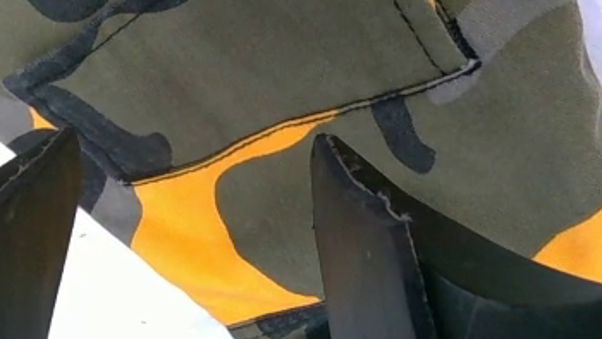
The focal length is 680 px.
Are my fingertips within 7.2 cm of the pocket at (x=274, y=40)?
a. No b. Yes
b. Yes
